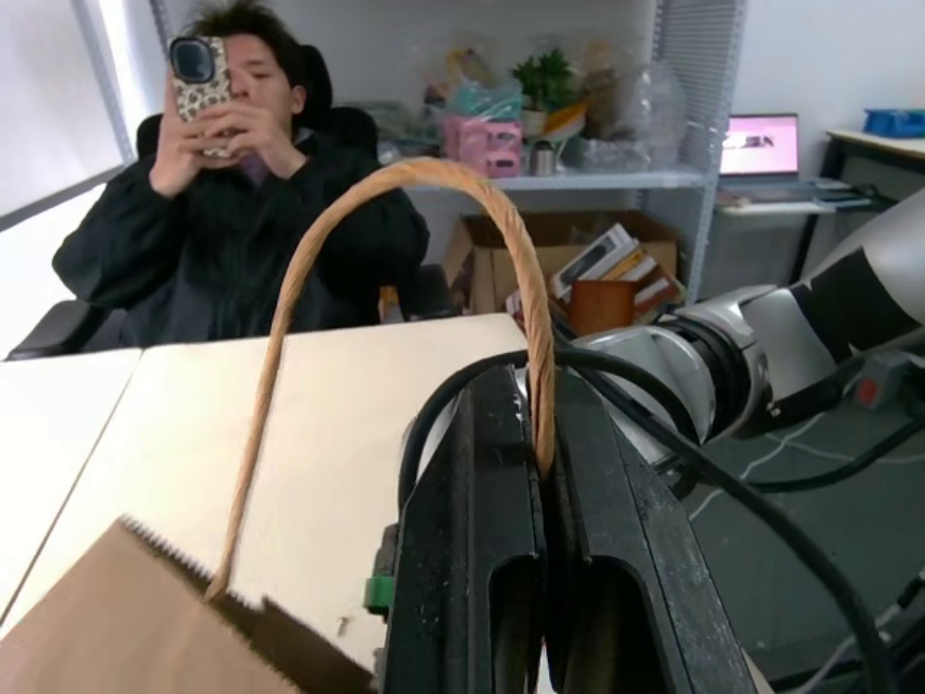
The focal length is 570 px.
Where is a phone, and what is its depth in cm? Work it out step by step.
Location: (203, 86)
Edges: (172, 80), (228, 72)
Span in the image = sqrt((228 - 172)^2 + (80 - 72)^2) = 57 px
Real span: about 7.8 cm
Depth = focal length * real span / span in the image = 570 * 7.8 / 57 = 78.0 cm
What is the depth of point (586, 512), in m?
0.062
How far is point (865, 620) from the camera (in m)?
0.173
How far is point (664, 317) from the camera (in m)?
0.275
